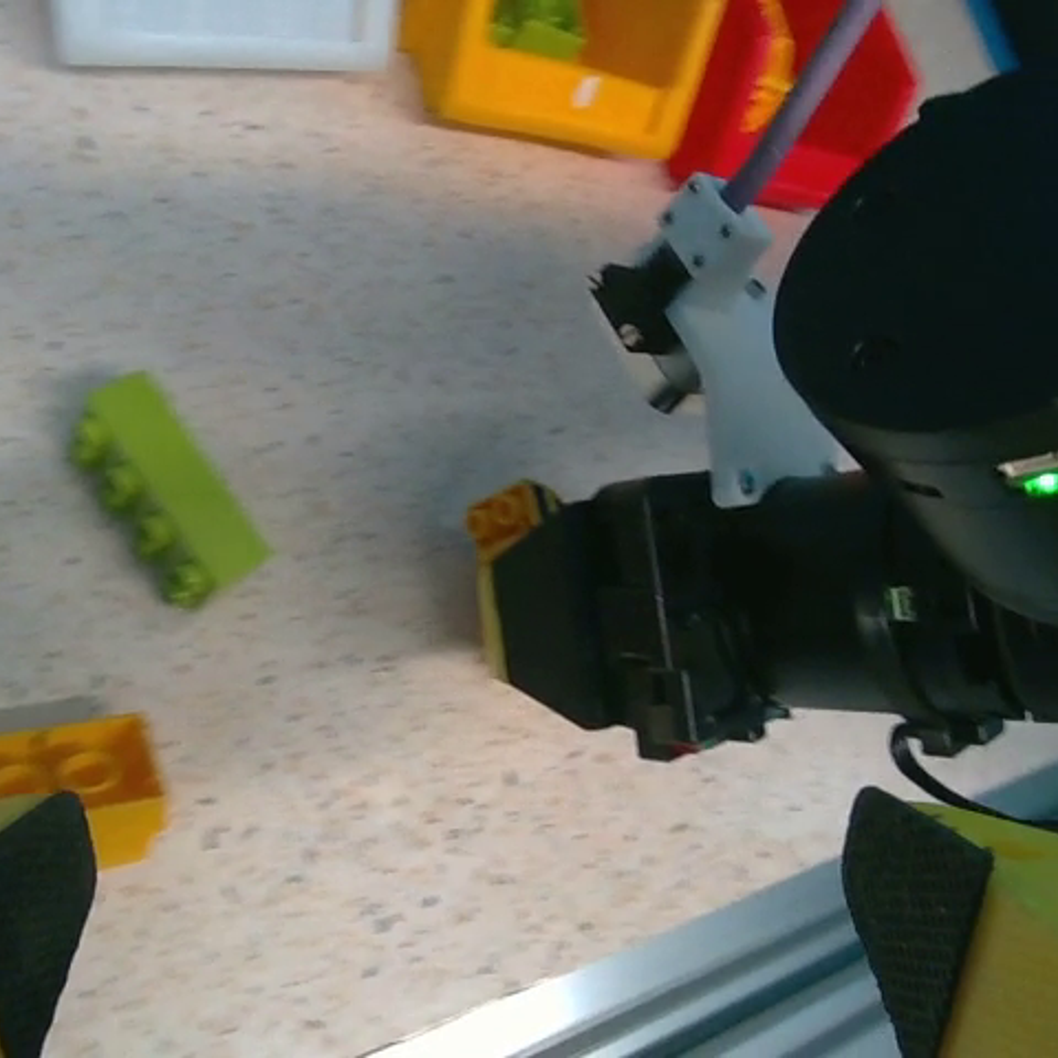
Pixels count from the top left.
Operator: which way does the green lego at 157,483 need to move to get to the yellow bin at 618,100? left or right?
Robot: Right
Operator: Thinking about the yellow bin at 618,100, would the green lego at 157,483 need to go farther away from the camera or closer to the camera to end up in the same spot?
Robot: Farther
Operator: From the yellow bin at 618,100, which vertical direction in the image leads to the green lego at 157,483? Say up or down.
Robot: Down
